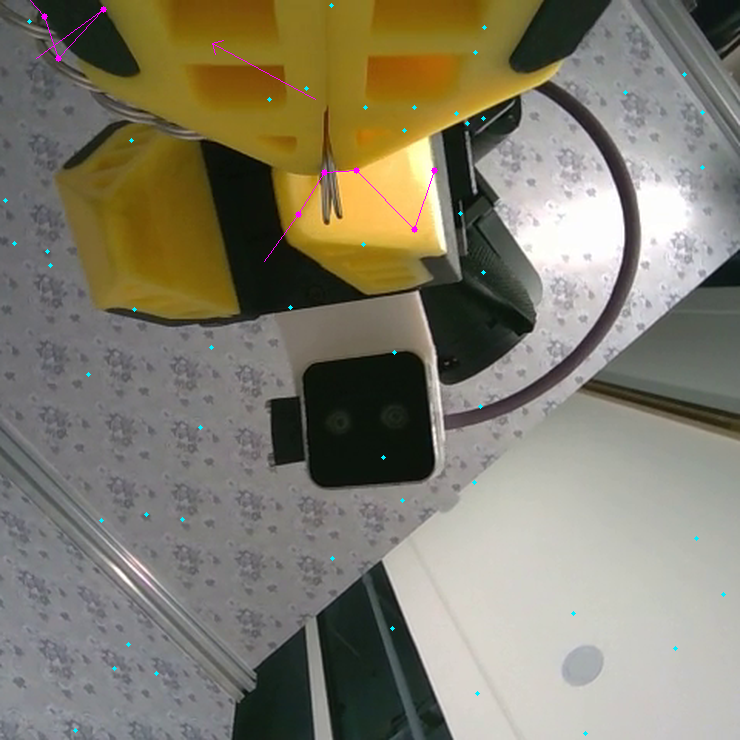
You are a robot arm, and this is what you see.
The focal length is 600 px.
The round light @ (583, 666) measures 0.13 meters across.
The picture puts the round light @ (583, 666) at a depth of 1.84 meters.
